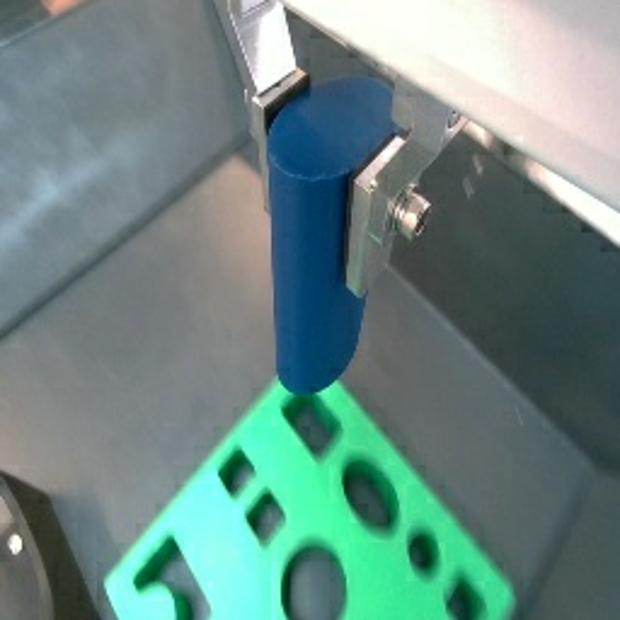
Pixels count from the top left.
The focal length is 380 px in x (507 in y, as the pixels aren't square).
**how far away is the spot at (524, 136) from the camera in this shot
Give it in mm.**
It's roughly 68 millimetres from the lens.

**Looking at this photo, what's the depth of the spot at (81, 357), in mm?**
431 millimetres from the camera.

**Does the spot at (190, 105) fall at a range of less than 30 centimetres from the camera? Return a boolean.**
false

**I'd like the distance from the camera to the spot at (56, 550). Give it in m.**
Close to 0.327 metres.

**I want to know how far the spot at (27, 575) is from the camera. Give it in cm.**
33.6 centimetres.

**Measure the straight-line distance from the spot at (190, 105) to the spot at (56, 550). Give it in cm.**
About 41.0 centimetres.

